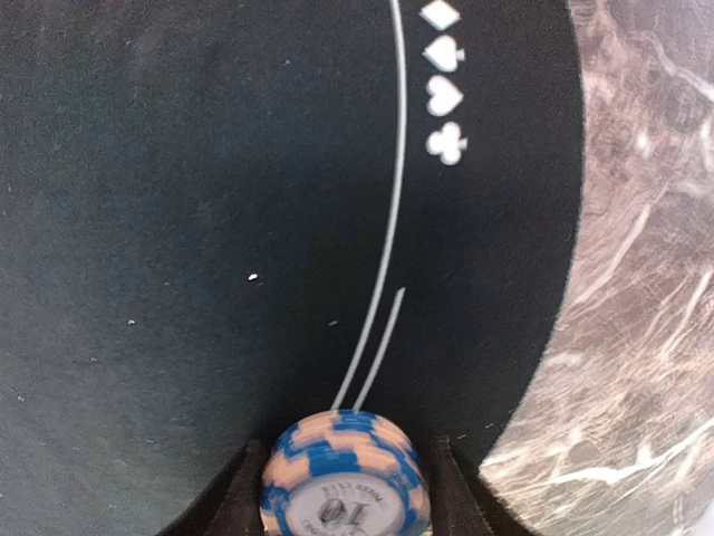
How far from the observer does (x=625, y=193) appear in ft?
0.30

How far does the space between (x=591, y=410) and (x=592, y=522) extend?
0.08 metres

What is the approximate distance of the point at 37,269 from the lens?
3.06 inches

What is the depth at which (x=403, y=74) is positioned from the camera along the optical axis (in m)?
0.08

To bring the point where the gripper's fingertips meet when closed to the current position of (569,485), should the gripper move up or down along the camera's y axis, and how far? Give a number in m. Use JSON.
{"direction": "down", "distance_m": 0.032}

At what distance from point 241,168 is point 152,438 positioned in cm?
7.7

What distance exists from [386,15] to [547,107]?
47 mm

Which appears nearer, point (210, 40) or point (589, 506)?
point (210, 40)

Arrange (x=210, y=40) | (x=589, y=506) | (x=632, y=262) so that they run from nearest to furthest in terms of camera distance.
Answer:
1. (x=210, y=40)
2. (x=632, y=262)
3. (x=589, y=506)

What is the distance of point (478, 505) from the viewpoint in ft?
0.20

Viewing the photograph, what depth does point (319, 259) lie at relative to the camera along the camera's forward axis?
85 millimetres

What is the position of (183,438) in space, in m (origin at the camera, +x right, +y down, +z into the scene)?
(-0.045, 0.046, 0.091)

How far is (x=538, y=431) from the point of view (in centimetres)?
10.5

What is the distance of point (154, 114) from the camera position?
2.93 inches

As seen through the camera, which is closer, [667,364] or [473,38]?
[473,38]

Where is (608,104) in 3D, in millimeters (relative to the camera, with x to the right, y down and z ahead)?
(76, -48, 86)

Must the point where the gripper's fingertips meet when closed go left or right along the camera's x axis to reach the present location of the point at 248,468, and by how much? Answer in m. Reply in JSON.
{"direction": "left", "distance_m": 0.023}

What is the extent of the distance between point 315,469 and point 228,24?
10.0cm

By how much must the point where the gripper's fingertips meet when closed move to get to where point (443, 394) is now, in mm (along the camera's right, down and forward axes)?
(25, -19, 2)

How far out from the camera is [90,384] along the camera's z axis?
8.5cm

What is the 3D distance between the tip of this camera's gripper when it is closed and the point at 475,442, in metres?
0.04

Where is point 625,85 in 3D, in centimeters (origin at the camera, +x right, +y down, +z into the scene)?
(8.5, -5.6, 8.6)

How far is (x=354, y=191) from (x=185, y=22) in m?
0.06

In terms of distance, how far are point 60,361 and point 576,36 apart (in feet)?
0.56

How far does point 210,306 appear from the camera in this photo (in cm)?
8.5

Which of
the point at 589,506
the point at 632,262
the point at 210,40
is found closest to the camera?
the point at 210,40

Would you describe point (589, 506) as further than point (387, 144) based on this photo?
Yes
